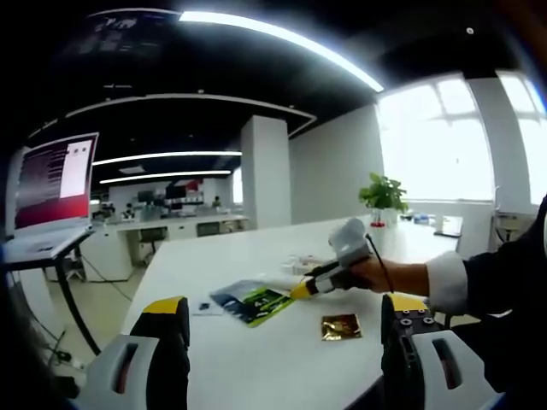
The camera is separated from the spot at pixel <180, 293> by 36 cm.
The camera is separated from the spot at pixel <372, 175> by 119 cm.
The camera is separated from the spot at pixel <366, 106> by 237 cm.
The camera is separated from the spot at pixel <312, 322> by 26 cm.
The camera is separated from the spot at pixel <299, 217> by 446 cm.
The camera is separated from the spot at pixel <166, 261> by 58 cm.
